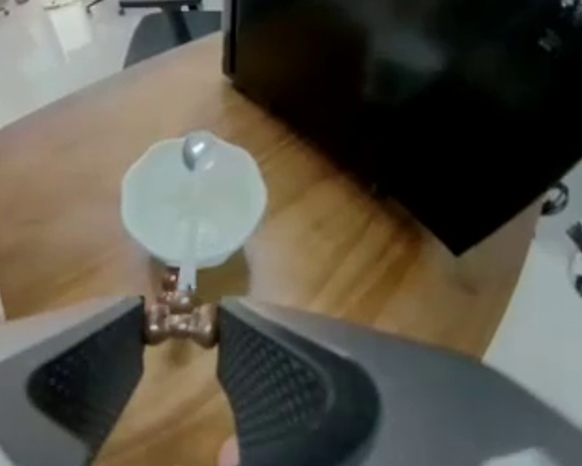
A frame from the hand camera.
**Question:** Would you say the brown wooden worktop seen at 362,249 lies more than 0.2 m from where the camera is?
**Answer:** Yes.

**Question:** Tell me how far into the scene the point at 367,43 sits, measured from the camera. Answer in m.
**Answer:** The range from the camera to the point at 367,43 is 0.211 m.

**Question:** How far into the scene is the point at 161,367, counting from the camera? Answer in m.
**Answer:** From the lens, the point at 161,367 is about 0.213 m away.

**Question:** How far from the camera would you say the cup seen at 229,201 is? Answer in m.
**Answer:** From where the picture was taken, the cup seen at 229,201 is about 0.207 m away.

**Question:** In this picture, how far from the camera is the point at 229,137? Answer in m.
**Answer:** The point at 229,137 is at a depth of 0.327 m.

**Question:** Check whether the distance from the camera to the point at 73,98 exceeds 0.1 m.
**Answer:** Yes.

**Question:** What's the z-distance of the point at 330,158 from the camera? Answer in m.
**Answer:** The distance from the camera to the point at 330,158 is 0.347 m.

